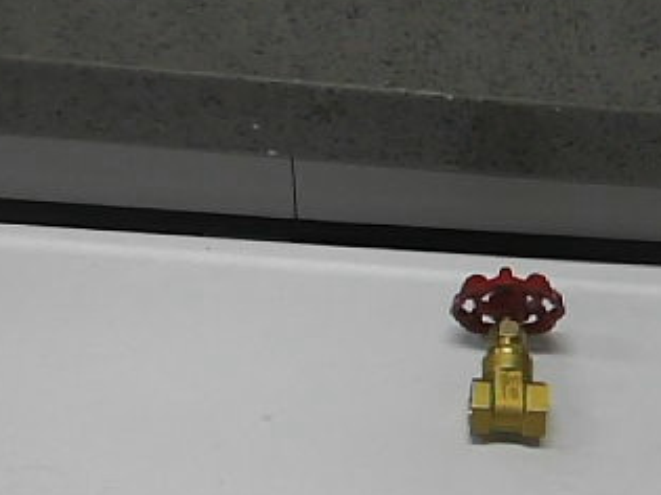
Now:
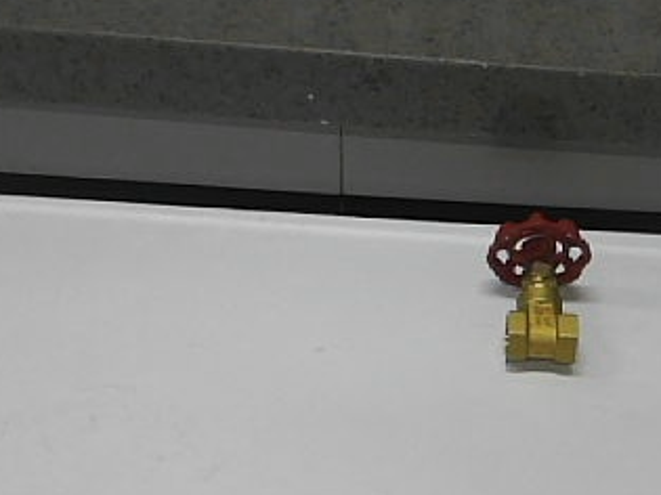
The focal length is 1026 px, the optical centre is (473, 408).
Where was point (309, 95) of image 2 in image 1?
[254, 123]
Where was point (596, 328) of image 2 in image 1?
[569, 388]
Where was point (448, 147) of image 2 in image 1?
[411, 177]
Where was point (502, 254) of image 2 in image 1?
[468, 304]
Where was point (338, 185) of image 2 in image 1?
[292, 209]
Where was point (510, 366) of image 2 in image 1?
[473, 437]
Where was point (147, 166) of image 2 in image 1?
[80, 190]
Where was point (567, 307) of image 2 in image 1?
[538, 370]
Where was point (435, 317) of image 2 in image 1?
[394, 375]
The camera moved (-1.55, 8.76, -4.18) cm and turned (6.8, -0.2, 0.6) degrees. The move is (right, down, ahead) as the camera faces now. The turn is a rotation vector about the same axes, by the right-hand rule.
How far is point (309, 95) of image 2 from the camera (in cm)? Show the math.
In image 1: (254, 123)
Lens distortion: small
Without the rotation = (254, 123) rotated by (-6.8, 0.2, -0.6) degrees = (261, 253)
Disparity in y = 253 - 95 = 158 px
Pixels from centre = 253 - 408 = -155 px
Depth = (focal length * move down - pixels from centre * move ahead) / disparity = (1026 * 8.76 - (-155) * (-4.18)) / 158 = (8987.76 - 647.9) / 158 = 8339.86 / 158 = 52.8 cm
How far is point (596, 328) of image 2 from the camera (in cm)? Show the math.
In image 1: (569, 388)
Lens distortion: small
Without the rotation = (569, 388) rotated by (-6.8, 0.2, -0.6) degrees = (574, 509)
Disparity in y = 509 - 328 = 181 px
Pixels from centre = 509 - 408 = 101 px
Depth = (focal length * move down - pixels from centre * move ahead) / disparity = (1026 * 8.76 - 101 * (-4.18)) / 181 = (8987.76 - (-422.18)) / 181 = 9409.94 / 181 = 52.0 cm
